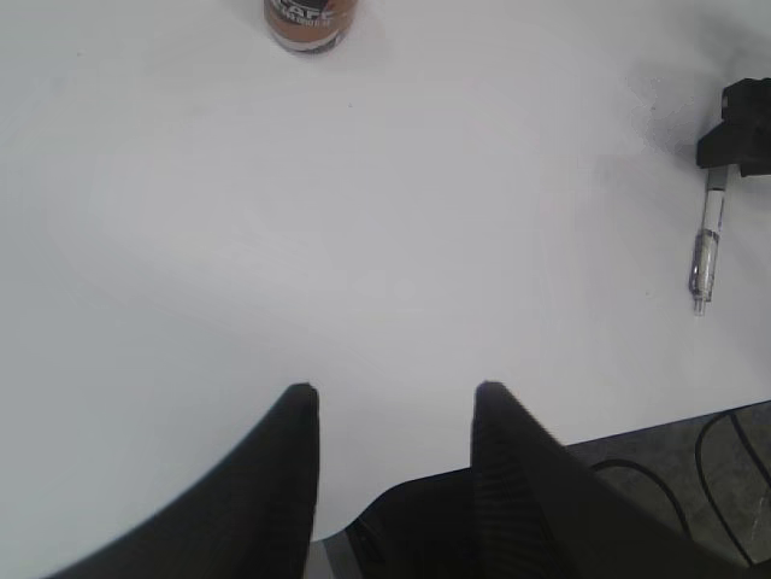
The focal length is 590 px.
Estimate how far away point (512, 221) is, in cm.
42.1
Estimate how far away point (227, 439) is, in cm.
37.6
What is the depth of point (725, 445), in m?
1.58
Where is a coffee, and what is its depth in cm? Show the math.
Location: (304, 24)
Edges: (271, 26), (348, 26)
Apparent span = 348 - 271 = 77 px
True span ≈ 4.7 cm
Depth = focal length · true span / apparent span = 590 · 4.7 / 77 = 36.0 cm
